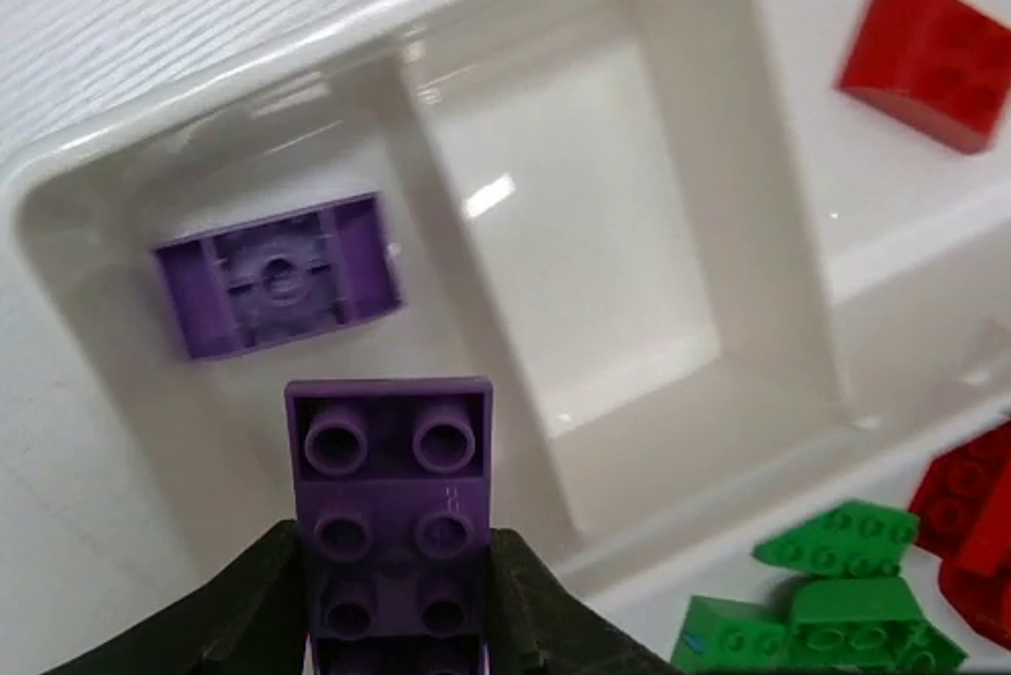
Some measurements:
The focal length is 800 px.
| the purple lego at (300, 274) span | 0.057 m |
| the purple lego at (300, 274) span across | 0.031 m |
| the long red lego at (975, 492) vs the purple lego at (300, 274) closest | The purple lego |
